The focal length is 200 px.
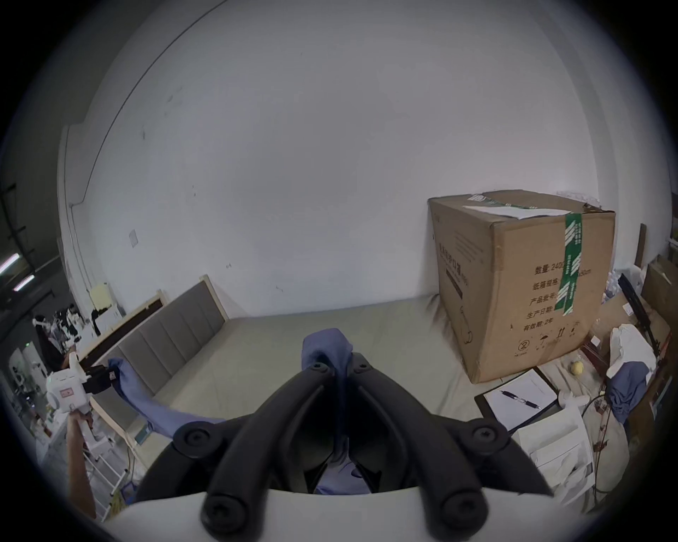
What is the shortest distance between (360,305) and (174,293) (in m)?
1.71

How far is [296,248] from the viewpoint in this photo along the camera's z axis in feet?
3.55

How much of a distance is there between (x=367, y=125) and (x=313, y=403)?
1.01 m

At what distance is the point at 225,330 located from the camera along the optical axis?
1.24 metres

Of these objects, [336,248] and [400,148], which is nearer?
[400,148]

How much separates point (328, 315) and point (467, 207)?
860 millimetres

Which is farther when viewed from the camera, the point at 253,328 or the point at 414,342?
the point at 253,328

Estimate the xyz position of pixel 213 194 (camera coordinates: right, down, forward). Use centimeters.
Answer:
(-78.0, -47.8, 104.3)

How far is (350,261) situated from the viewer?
105.0 cm

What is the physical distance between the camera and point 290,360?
824 millimetres

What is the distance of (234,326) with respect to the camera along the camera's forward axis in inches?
48.99

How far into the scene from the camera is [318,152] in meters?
0.86

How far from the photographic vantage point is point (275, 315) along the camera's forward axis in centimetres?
124.4

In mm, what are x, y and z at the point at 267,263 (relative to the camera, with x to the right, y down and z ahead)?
(-424, -48, 1156)

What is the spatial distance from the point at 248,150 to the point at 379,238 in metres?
0.86

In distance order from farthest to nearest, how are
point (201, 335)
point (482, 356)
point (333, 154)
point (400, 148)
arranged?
point (201, 335), point (333, 154), point (400, 148), point (482, 356)

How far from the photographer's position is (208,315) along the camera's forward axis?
4.013 feet

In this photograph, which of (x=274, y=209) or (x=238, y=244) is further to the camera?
(x=238, y=244)

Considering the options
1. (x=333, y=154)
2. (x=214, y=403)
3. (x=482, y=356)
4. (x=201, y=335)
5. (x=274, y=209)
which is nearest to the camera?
(x=482, y=356)

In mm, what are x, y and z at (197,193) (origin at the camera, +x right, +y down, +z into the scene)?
(-936, -515, 1058)

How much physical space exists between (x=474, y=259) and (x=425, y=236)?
507mm

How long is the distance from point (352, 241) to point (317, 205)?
0.835 ft

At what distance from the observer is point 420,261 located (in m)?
0.97
